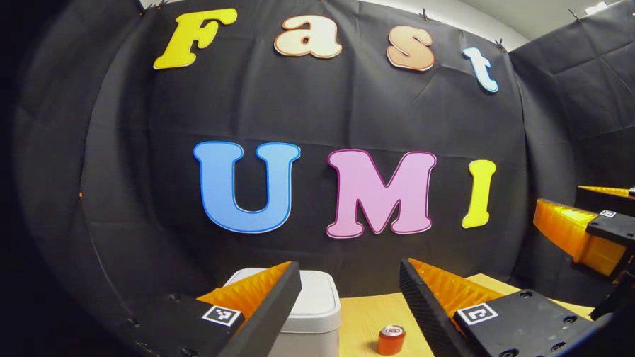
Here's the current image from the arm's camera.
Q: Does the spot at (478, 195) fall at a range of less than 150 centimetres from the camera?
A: Yep
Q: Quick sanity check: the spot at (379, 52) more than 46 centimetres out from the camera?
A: Yep
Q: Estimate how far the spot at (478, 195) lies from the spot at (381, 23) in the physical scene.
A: Straight line: 87.0 centimetres.
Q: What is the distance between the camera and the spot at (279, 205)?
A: It's 66.8 centimetres away.
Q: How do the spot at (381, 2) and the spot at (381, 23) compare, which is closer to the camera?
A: The spot at (381, 23) is closest.
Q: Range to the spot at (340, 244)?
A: 70.5 centimetres or so.
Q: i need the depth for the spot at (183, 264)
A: 68.3 centimetres or so.
